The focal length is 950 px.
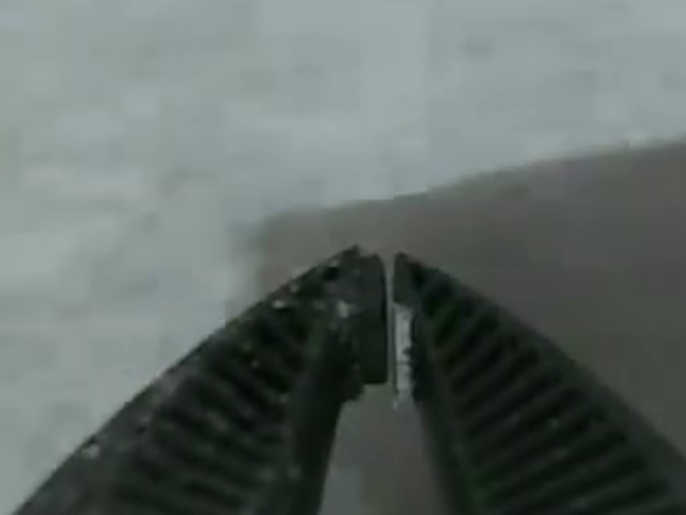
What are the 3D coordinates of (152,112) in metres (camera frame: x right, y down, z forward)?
(-0.041, -0.032, 0.212)

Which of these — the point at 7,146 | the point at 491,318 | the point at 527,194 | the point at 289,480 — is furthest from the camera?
the point at 527,194

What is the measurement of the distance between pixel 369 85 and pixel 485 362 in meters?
0.127

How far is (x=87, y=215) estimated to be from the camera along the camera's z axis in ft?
0.671

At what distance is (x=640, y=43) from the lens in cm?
25.2

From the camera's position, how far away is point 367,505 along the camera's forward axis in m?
0.200

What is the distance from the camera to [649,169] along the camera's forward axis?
24.4 centimetres

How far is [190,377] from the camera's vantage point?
10.8cm

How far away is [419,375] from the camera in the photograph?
12.0 cm

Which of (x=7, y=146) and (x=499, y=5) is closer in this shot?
(x=7, y=146)

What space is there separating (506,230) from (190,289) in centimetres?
7.4

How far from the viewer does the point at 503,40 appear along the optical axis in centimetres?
24.0

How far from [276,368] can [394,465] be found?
0.315 feet

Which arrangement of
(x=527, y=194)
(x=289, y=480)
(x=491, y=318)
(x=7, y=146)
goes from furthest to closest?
(x=527, y=194)
(x=7, y=146)
(x=491, y=318)
(x=289, y=480)

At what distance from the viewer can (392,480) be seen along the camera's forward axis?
0.201 m

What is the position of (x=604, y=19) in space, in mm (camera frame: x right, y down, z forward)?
(71, -65, 251)

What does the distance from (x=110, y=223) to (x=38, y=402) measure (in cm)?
3.7

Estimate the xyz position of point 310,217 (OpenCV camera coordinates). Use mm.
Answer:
(-7, -9, 216)

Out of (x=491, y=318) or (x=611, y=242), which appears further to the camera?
(x=611, y=242)

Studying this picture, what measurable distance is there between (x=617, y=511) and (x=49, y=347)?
13.7cm

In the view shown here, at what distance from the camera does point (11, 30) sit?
0.680 ft

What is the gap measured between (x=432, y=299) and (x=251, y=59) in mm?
112

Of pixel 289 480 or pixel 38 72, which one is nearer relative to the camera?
pixel 289 480
